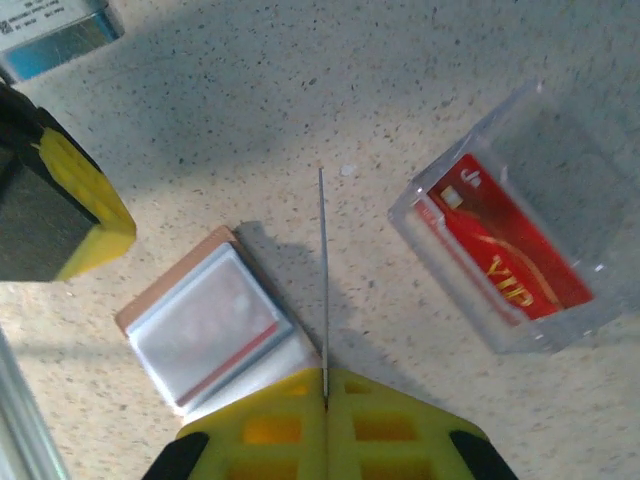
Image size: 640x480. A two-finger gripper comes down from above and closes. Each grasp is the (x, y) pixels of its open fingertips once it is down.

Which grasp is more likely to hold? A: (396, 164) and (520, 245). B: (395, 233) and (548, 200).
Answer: B

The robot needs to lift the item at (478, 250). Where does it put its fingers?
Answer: [[429, 271], [536, 193]]

